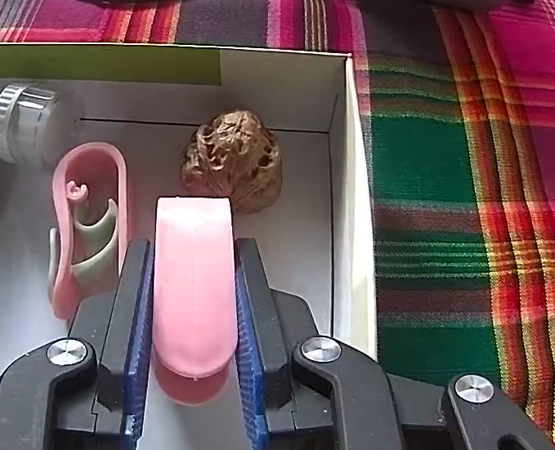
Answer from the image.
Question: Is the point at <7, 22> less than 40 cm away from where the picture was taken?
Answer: Yes.

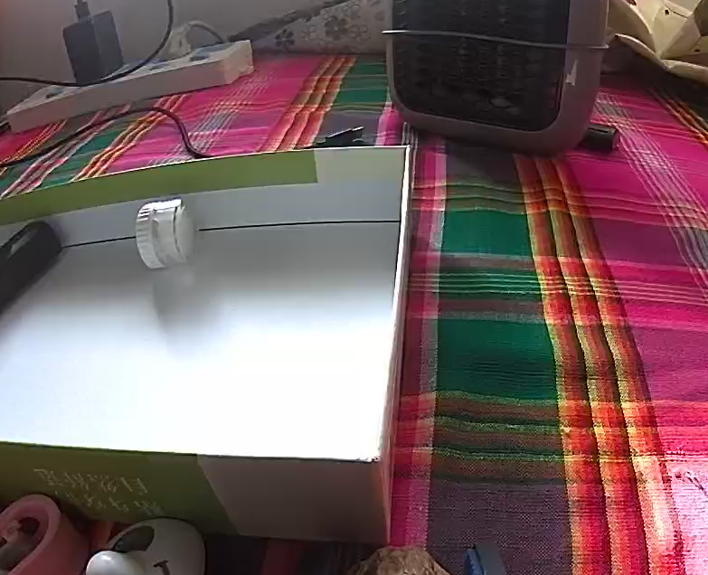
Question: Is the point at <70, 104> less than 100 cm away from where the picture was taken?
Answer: Yes.

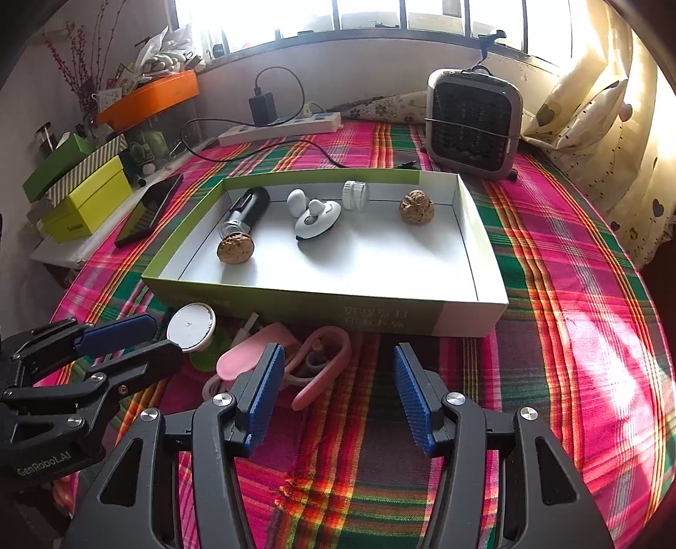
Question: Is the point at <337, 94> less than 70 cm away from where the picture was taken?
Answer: Yes.

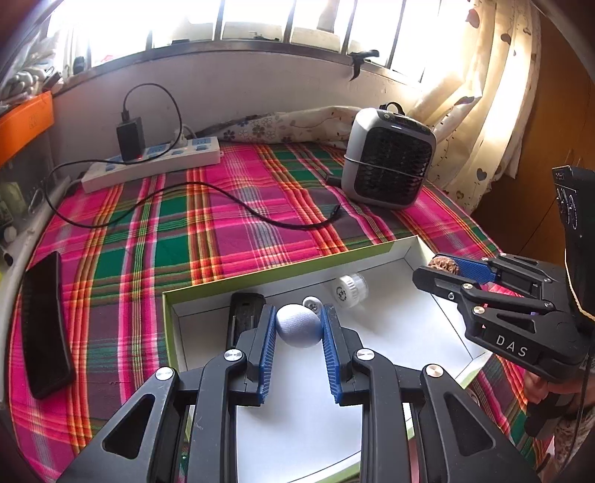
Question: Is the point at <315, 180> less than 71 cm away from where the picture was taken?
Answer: Yes.

